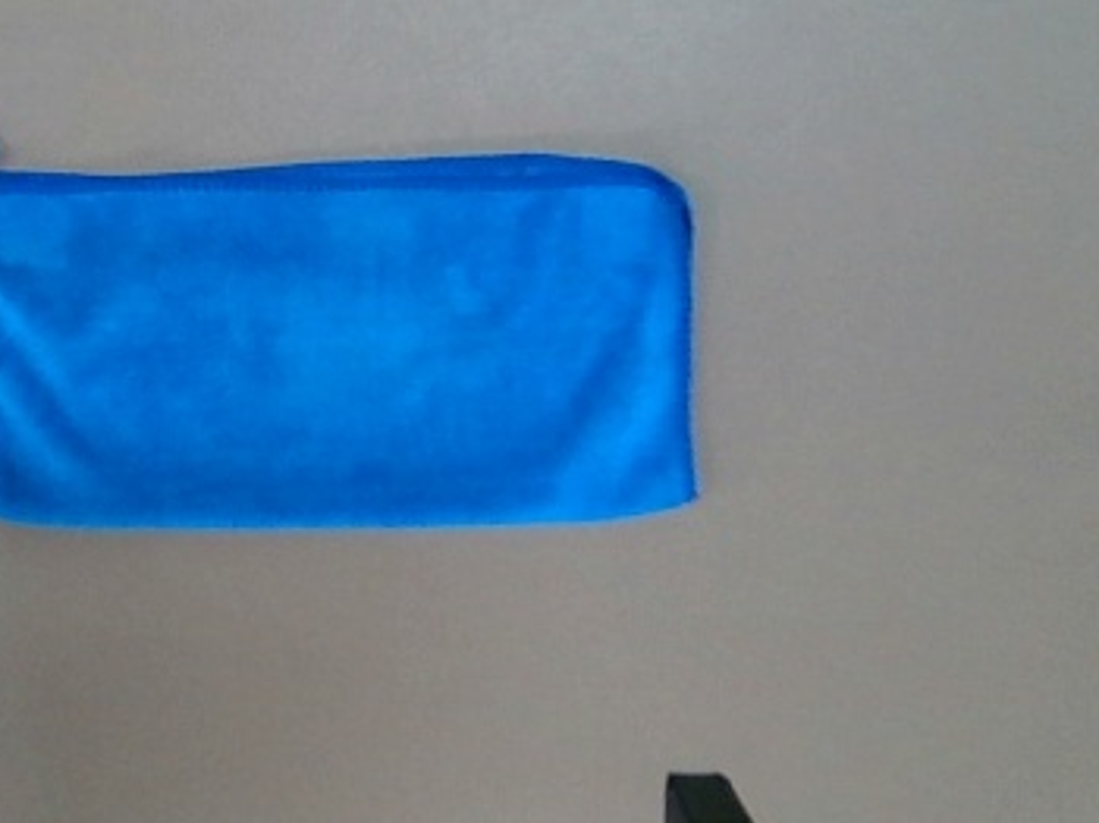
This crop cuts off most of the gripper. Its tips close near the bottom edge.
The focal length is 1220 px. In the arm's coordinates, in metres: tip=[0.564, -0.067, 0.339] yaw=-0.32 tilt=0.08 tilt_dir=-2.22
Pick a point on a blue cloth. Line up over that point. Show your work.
Blue cloth: at (419, 337)
Where the gripper would land: (374, 342)
Error right in the picture: about 0.017 m
Error up in the picture: about 0.002 m
Picture right, in the arm's axes = (cos(yaw), sin(yaw)) = (cos(-0.32), sin(-0.32)) = (0.949, -0.315)
Picture up, in the arm's axes = (-sin(yaw), cos(yaw)) = (0.315, 0.949)
Move = error right * picture right + error up * picture up = 0.017 * (0.949, -0.315) + 0.002 * (0.315, 0.949) = (0.017, -0.003) m
Target = tip + move = (0.564, -0.067) + (0.017, -0.003) = (0.581, -0.070) m
Length of the move = sqrt(0.017^2 + (-0.003)^2) = 0.017 m
Lined up already (within 0.02 m)? 0.017 < 0.02, so yes
